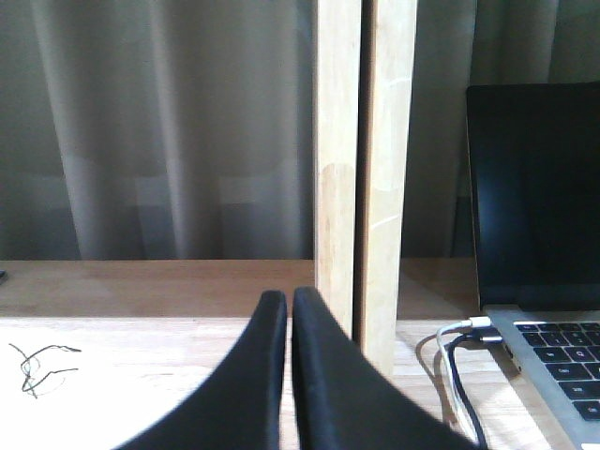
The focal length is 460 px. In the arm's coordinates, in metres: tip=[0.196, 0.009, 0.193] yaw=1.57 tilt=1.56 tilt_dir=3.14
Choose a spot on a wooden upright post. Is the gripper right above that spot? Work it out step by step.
Wooden upright post: at (385, 180)
Where the gripper would land: below the picture
Gap right in the picture ~ 0.053 m
Gap up in the picture ~ 0.132 m
Picture right, in the arm's axes = (cos(yaw), sin(yaw)) = (cos(1.57), sin(1.57)) = (0.001, 1.000)
Picture up, in the arm's axes = (-sin(yaw), cos(yaw)) = (-1.000, 0.001)
Move = gap right * picture right + gap up * picture up = 0.053 * (0.001, 1.000) + 0.132 * (-1.000, 0.001) = (-0.132, 0.053) m
New position = tip + move = (0.196, 0.009) + (-0.132, 0.053) = (0.064, 0.062) m
Distance to move = sqrt((-0.132)**2 + 0.053**2) = 0.142 m
Lined up (within 0.02 m)? 0.142 >= 0.02, so no
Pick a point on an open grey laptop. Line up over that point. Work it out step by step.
Open grey laptop: at (539, 235)
Where the gripper would land: below the picture
Gap right in the picture ~ 0.241 m
Gap up in the picture ~ 0.299 m
Picture right, in the arm's axes = (cos(yaw), sin(yaw)) = (cos(1.57), sin(1.57)) = (0.001, 1.000)
Picture up, in the arm's axes = (-sin(yaw), cos(yaw)) = (-1.000, 0.001)
Move = gap right * picture right + gap up * picture up = 0.241 * (0.001, 1.000) + 0.299 * (-1.000, 0.001) = (-0.299, 0.241) m
New position = tip + move = (0.196, 0.009) + (-0.299, 0.241) = (-0.103, 0.250) m
Distance to move = sqrt((-0.299)**2 + 0.241**2) = 0.384 m
Already lined up (within 0.02 m)? 0.384 >= 0.02, so no
